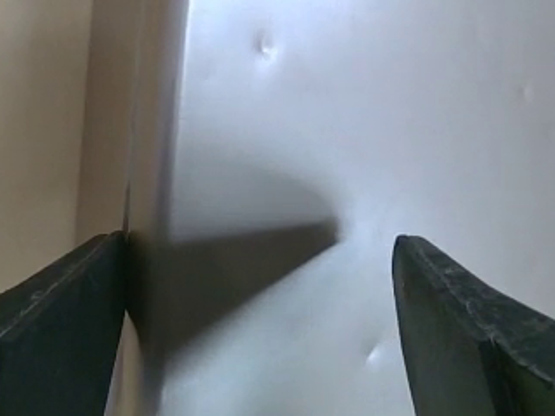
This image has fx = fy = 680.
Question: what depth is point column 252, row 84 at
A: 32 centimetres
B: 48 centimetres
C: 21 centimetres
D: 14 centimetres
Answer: D

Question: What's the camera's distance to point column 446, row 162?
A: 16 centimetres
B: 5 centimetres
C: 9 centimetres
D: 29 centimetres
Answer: A

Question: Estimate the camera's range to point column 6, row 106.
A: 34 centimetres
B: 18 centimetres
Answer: B

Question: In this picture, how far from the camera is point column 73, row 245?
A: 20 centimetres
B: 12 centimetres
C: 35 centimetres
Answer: A

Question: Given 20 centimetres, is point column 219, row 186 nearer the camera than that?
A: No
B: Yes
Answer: B

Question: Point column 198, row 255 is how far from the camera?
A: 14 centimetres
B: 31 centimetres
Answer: A

